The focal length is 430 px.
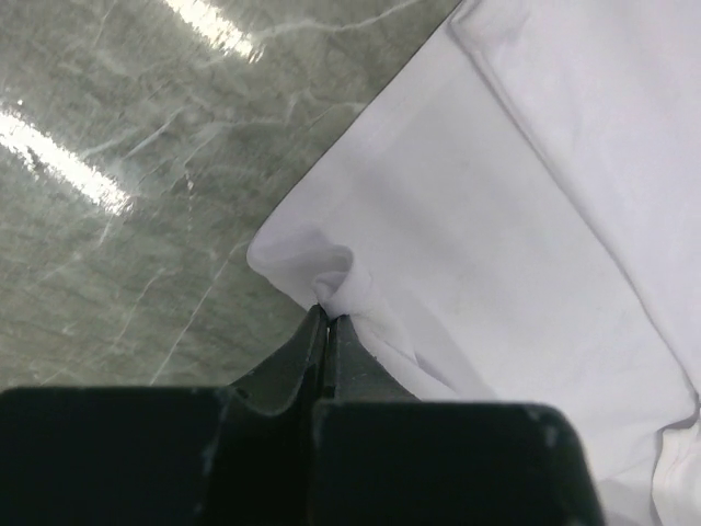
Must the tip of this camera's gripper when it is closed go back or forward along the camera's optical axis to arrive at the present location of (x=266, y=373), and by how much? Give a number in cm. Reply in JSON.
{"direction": "back", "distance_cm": 6.1}

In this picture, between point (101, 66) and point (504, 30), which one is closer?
point (101, 66)

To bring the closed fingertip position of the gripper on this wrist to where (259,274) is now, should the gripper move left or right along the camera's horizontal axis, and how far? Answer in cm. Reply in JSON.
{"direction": "left", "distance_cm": 3.4}

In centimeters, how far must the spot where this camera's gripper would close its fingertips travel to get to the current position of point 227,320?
6.9

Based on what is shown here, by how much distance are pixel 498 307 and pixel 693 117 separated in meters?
0.148

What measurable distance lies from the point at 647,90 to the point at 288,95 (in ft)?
0.606

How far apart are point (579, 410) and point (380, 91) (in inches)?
10.31

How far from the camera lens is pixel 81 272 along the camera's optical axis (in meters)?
0.170

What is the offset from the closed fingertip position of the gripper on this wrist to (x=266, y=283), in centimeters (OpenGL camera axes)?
(-3.1, 1.0, -4.6)

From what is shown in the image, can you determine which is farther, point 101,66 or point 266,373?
point 101,66

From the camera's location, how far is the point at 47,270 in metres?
0.166

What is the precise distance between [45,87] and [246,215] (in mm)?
81

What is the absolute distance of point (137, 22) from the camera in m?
0.145

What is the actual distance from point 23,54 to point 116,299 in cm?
9.2

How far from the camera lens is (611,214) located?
24.1 centimetres

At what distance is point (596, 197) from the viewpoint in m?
0.233

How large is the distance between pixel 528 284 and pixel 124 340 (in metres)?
0.208

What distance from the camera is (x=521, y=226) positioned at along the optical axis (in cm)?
22.5

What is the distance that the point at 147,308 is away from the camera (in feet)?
0.601

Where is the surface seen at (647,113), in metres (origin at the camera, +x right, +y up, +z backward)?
(0.157, 0.080, -0.222)

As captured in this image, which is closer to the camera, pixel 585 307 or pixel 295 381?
pixel 295 381

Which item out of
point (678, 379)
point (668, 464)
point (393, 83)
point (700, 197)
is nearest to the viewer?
point (393, 83)

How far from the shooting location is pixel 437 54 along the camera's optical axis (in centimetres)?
17.9

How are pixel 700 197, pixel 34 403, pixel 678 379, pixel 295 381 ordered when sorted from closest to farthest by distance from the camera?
1. pixel 34 403
2. pixel 295 381
3. pixel 700 197
4. pixel 678 379

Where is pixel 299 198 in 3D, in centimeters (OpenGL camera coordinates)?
(-2.1, 2.9, -18.5)

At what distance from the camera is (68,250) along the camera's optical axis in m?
0.165

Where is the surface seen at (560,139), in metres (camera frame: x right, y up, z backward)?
(0.105, 0.063, -0.212)
